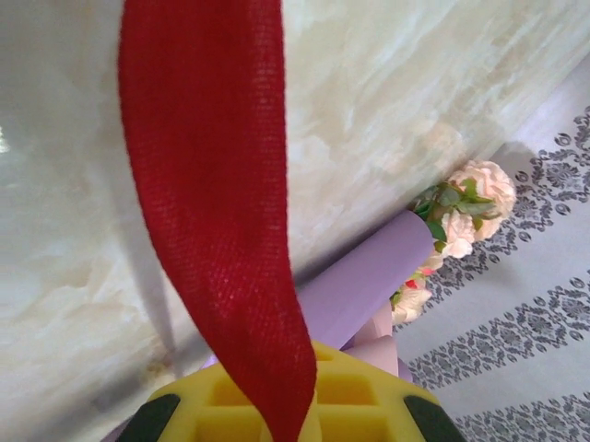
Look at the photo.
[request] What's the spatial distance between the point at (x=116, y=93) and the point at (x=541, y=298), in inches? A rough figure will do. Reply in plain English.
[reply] The 3D distance between the point at (x=116, y=93) and the point at (x=541, y=298) comes to 22 inches.
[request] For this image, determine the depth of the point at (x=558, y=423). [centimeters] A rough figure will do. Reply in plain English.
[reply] Seen from the camera, the point at (x=558, y=423) lies at a depth of 54 centimeters.
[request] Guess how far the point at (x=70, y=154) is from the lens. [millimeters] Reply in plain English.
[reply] From the viewpoint of this photo, the point at (x=70, y=154) is 75 millimeters away.
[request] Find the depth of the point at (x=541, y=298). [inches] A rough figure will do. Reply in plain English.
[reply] From the viewpoint of this photo, the point at (x=541, y=298) is 19 inches away.
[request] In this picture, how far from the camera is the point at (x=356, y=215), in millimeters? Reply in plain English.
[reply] The estimated depth of the point at (x=356, y=215) from the camera is 252 millimeters.
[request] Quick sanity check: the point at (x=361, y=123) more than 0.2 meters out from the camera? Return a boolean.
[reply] false
